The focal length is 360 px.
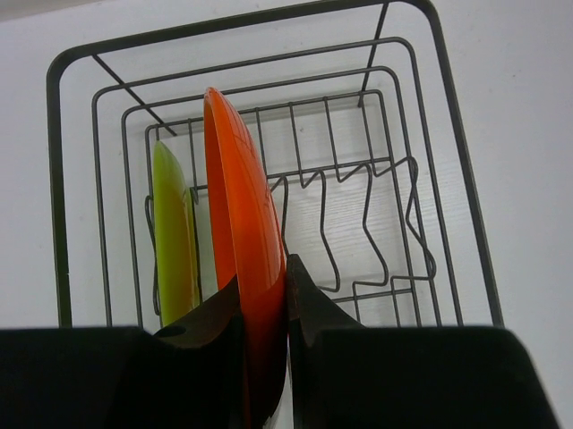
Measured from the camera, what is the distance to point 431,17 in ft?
0.691

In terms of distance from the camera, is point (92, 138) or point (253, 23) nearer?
point (253, 23)

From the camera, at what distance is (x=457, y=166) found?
0.310 m

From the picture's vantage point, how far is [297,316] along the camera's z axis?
8.2cm

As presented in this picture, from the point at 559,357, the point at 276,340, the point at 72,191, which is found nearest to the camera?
the point at 276,340

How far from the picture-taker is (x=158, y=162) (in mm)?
197

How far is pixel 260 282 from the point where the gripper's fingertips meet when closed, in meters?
0.054

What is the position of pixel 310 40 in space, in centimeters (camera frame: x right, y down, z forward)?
(2.1, -16.8, 33.4)

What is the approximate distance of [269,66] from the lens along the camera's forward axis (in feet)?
1.098

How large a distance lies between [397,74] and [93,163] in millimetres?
299

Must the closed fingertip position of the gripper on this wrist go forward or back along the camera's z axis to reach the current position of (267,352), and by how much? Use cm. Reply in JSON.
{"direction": "back", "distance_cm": 5.4}

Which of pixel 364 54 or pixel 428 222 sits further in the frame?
pixel 364 54

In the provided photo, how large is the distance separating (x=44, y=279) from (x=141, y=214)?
110mm

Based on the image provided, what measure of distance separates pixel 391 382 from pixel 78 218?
366 mm

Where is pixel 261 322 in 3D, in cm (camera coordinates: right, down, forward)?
(-0.7, 2.8, 9.4)

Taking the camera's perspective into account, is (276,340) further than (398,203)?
No

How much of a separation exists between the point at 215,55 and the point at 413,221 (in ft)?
0.797

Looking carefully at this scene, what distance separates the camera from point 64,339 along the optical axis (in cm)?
3.3

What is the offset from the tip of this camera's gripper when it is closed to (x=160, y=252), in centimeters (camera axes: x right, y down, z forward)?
(-5.8, -0.2, 2.6)

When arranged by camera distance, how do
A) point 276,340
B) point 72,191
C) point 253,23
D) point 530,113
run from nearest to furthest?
point 276,340 < point 253,23 < point 530,113 < point 72,191

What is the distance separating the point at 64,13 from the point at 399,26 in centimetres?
33.6

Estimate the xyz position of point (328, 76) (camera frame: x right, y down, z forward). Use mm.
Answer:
(32, -114, 285)

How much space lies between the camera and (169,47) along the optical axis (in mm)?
344

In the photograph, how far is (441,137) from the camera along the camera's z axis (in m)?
0.314

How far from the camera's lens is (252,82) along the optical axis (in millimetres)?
334

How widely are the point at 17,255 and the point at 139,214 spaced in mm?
125

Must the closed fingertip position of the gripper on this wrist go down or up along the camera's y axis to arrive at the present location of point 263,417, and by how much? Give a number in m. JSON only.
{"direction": "down", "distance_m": 0.036}
